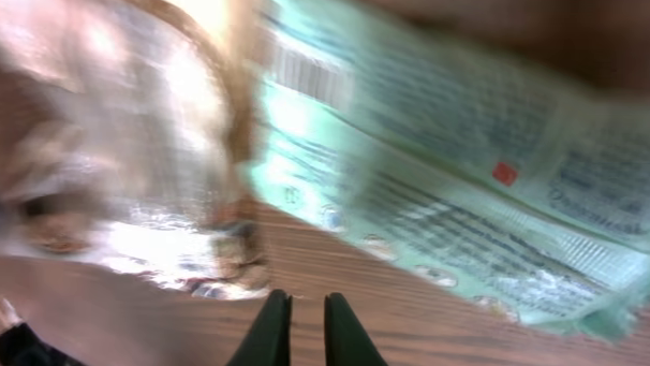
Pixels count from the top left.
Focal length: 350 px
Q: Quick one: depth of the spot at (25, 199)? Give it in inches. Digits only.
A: 7.6
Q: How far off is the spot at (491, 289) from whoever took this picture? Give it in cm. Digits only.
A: 12.9
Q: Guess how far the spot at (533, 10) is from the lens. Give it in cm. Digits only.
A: 8.9
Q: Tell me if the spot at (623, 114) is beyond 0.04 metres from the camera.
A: yes
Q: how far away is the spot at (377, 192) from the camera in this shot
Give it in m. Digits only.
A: 0.131
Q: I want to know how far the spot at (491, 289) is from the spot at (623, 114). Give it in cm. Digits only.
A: 7.0
